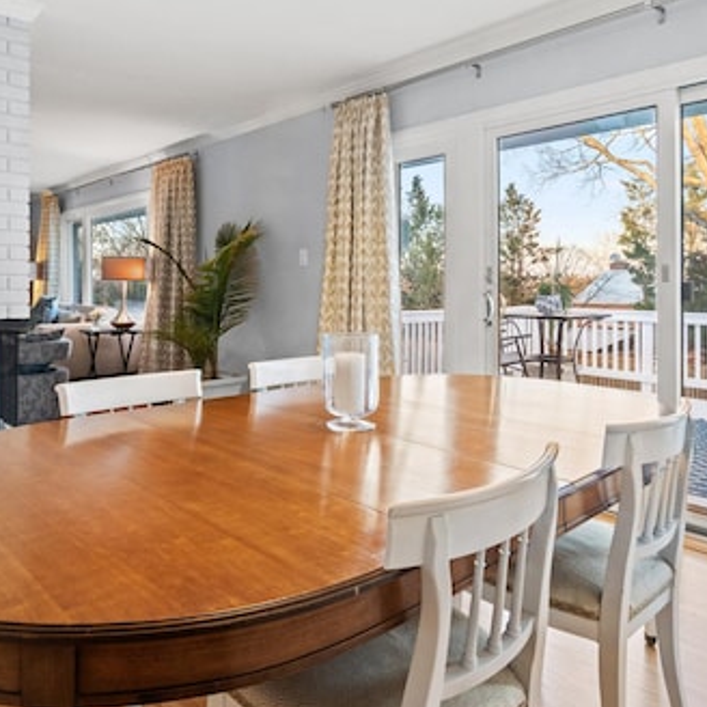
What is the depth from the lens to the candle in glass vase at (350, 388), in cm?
164.5
